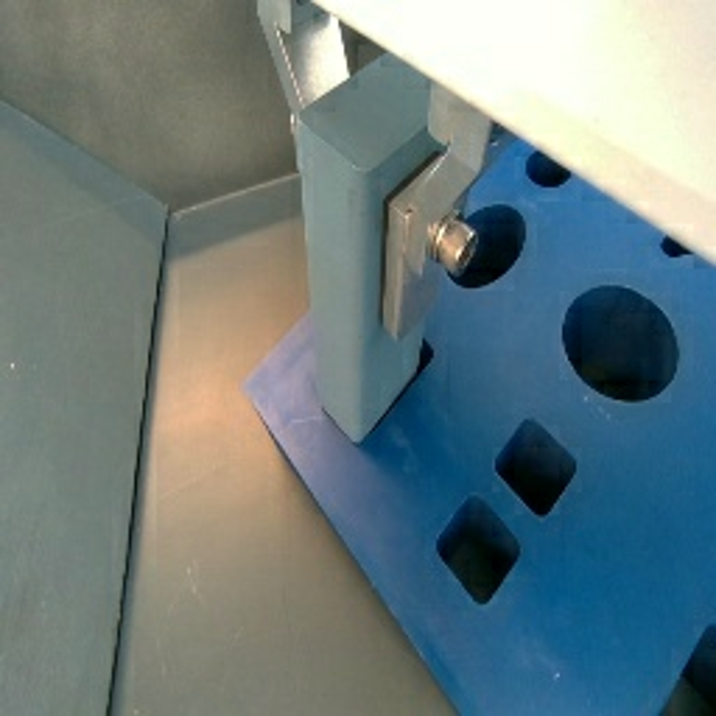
From the camera's viewpoint, the farther of the spot at (43, 297) and the spot at (26, 686) is the spot at (43, 297).
The spot at (261, 527) sits 8.8 inches from the camera.
The spot at (468, 496) is at a depth of 6.4 inches.
A straight line from the spot at (216, 468) to the spot at (26, 686) would be 4.1 inches long.
Measured from the camera, the spot at (706, 499) is 5.9 inches away.
The spot at (462, 295) appears at a camera distance of 7.9 inches.
The distance from the camera to the spot at (216, 468) is 9.5 inches.
